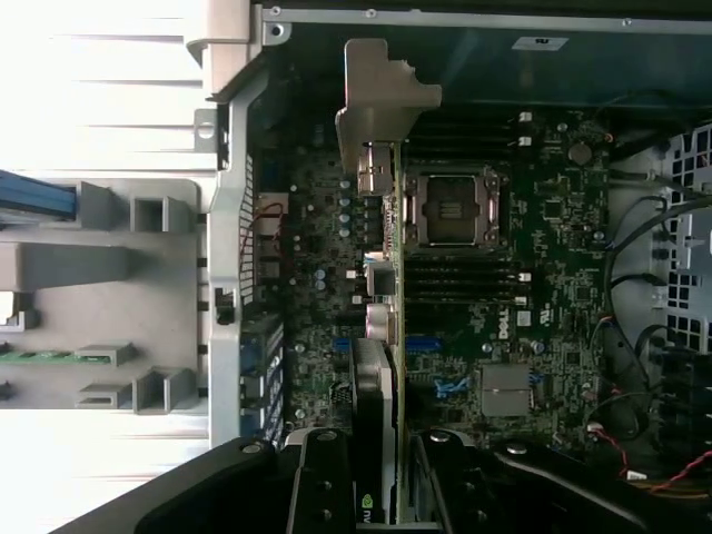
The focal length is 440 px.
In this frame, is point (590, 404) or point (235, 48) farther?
point (590, 404)

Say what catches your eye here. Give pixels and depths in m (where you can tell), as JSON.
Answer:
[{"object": "socket", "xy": [454, 208], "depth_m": 0.380}, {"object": "gpu", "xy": [388, 334]}]

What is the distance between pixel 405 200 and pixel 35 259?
0.27 meters

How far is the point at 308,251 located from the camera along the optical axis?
37.9 cm

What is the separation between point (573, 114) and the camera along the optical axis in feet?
1.26

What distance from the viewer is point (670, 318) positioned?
396 mm

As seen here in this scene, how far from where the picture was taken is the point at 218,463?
0.09 m

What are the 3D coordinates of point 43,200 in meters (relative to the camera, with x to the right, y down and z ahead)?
(-0.229, -0.052, 0.318)

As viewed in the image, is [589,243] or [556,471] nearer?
[556,471]

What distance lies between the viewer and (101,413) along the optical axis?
1.305 ft

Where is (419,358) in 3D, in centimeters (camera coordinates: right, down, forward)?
(5.7, 7.6, 38.7)

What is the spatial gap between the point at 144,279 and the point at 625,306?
1.451 feet

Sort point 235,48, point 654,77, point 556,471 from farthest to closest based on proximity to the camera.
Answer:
1. point 654,77
2. point 235,48
3. point 556,471

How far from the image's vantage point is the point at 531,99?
1.202ft

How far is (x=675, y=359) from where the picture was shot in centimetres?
33.6

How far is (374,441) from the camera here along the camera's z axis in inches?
5.02

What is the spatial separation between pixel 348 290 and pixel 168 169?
0.20 m

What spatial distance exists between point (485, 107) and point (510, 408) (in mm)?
264
